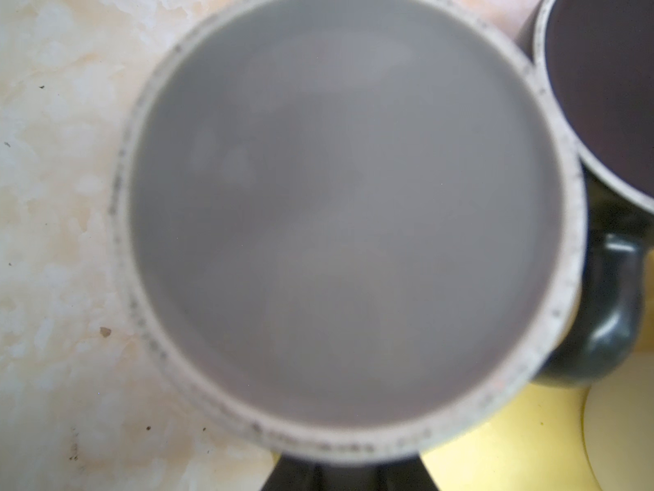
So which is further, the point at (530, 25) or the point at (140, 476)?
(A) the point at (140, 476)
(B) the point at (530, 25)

A

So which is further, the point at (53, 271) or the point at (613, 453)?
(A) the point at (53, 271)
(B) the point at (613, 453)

A

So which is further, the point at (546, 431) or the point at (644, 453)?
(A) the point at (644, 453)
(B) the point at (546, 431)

B

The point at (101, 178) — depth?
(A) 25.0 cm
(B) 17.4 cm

B

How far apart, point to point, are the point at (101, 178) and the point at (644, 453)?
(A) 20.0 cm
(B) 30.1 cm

B

